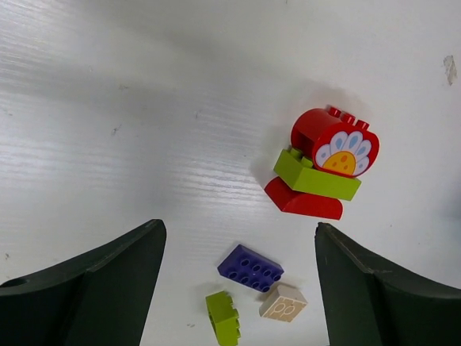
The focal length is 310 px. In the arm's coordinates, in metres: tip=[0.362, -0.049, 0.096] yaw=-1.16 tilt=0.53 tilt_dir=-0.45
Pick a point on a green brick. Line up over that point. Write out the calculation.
Green brick: pixel (223, 318)
Where the gripper would land: (191, 159)
Offset right in the picture ≈ 0.011 m
Offset up in the picture ≈ -0.149 m
Picture right, in the arm's axes = (cos(yaw), sin(yaw)) = (cos(-1.16), sin(-1.16)) = (0.399, -0.917)
Picture up, in the arm's axes = (-sin(yaw), cos(yaw)) = (0.917, 0.399)
Move = offset right · picture right + offset up · picture up = 0.011 · (0.399, -0.917) + (-0.149) · (0.917, 0.399) = (-0.132, -0.070) m
New position = tip + move = (0.362, -0.049) + (-0.132, -0.070) = (0.230, -0.119) m
Distance to move = √((-0.132)² + (-0.070)²) = 0.149 m
Lined up to begin with (within 0.02 m)? 0.149 ≥ 0.02, so no
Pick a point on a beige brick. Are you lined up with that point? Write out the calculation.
Beige brick: pixel (282, 301)
Where the gripper would land: (191, 159)
Offset right in the picture ≈ 0.076 m
Offset up in the picture ≈ -0.166 m
Picture right, in the arm's axes = (cos(yaw), sin(yaw)) = (cos(-1.16), sin(-1.16)) = (0.399, -0.917)
Picture up, in the arm's axes = (-sin(yaw), cos(yaw)) = (0.917, 0.399)
Move = offset right · picture right + offset up · picture up = 0.076 · (0.399, -0.917) + (-0.166) · (0.917, 0.399) = (-0.122, -0.136) m
New position = tip + move = (0.362, -0.049) + (-0.122, -0.136) = (0.240, -0.185) m
Distance to move = √((-0.122)² + (-0.136)²) = 0.183 m
Lined up (within 0.02 m)? 0.183 ≥ 0.02, so no
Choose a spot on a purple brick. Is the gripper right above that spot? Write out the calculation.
Purple brick: pixel (250, 269)
Where the gripper would land: (191, 159)
Offset right in the picture ≈ 0.043 m
Offset up in the picture ≈ -0.115 m
Picture right, in the arm's axes = (cos(yaw), sin(yaw)) = (cos(-1.16), sin(-1.16)) = (0.399, -0.917)
Picture up, in the arm's axes = (-sin(yaw), cos(yaw)) = (0.917, 0.399)
Move = offset right · picture right + offset up · picture up = 0.043 · (0.399, -0.917) + (-0.115) · (0.917, 0.399) = (-0.088, -0.085) m
New position = tip + move = (0.362, -0.049) + (-0.088, -0.085) = (0.274, -0.134) m
Distance to move = √((-0.088)² + (-0.085)²) = 0.122 m
Lined up (within 0.02 m)? 0.122 ≥ 0.02, so no
